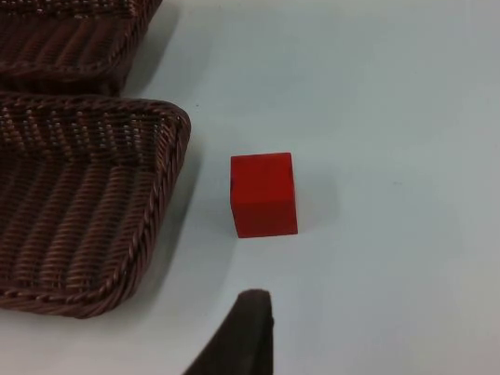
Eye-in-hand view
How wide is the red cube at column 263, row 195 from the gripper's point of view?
4.9 centimeters, roughly.
